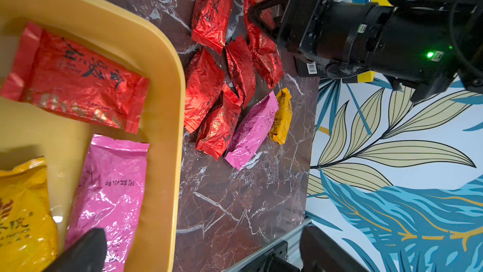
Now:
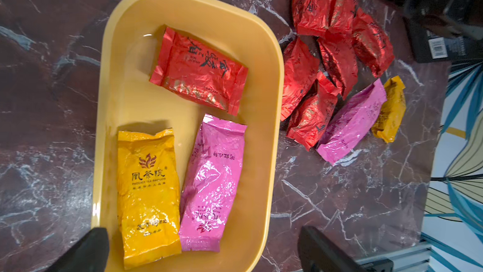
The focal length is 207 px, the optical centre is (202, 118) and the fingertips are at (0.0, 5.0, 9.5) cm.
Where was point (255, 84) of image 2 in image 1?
[156, 98]
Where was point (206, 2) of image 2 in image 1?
out of view
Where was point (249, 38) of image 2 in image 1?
[145, 46]
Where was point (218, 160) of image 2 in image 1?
[112, 190]
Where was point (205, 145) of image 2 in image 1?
[94, 174]
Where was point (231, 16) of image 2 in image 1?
[116, 18]
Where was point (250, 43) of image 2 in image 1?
[147, 51]
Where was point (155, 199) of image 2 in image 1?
[10, 264]
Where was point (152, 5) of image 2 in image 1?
out of view
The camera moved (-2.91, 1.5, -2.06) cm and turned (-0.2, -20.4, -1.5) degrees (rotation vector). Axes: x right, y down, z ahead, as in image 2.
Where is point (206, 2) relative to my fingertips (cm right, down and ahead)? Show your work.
In image 1: out of view, so can't triangulate
Depth ≈ 16.6 cm
Right of the camera ≈ 0.4 cm
Down from the camera ≈ -8.8 cm
Offset = (right, down, depth) − fingertips = (0.4, -8.8, 16.6) − (0.0, 5.0, 9.5) = (0.4, -13.8, 7.1) cm
Between the fingers? no
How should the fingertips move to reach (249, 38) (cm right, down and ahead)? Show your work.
In image 1: (145, 46)
Lens distortion: small
With the camera's turn undone = (145, 46) rotated by (0.2, 20.4, 1.5) degrees = (222, 47)
Disparity in x = 222 − 249 = -27 px
Pixels from centre = 222 − 202 = 20 px
Depth = (focal length × move right − pixels from centre × move ahead) ÷ disparity = (207 × (-2.91) − 20 × (-2.06)) ÷ (-27) = (-602.37 − (-41.2)) ÷ (-27) = -561.17 ÷ (-27) = 20.8 cm
Right of the camera ≈ 4.8 cm
Down from the camera ≈ -7.5 cm
Offset = (right, down, depth) − fingertips = (4.8, -7.5, 20.8) − (0.0, 5.0, 9.5) = (4.8, -12.5, 11.3) cm
Between the fingers? no
